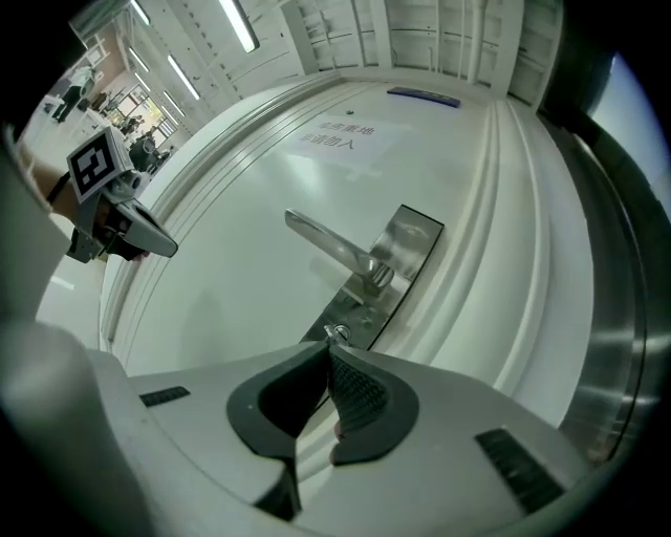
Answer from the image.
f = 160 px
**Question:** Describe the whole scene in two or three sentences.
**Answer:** A wide fisheye view shows a pale gripper with dark fingertips in front of a white door with a shiny lever handle and a paper notice. On the left, another device carrying a square black-and-white marker is held near the door frame. Beyond it is a bright indoor space with long ceiling lights.

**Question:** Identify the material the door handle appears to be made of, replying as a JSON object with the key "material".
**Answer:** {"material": "metal"}

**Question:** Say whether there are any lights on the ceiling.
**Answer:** Yes, there are.

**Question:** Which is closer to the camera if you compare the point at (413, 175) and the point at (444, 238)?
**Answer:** The point at (444, 238)

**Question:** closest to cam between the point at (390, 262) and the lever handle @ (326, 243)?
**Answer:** The lever handle @ (326, 243)

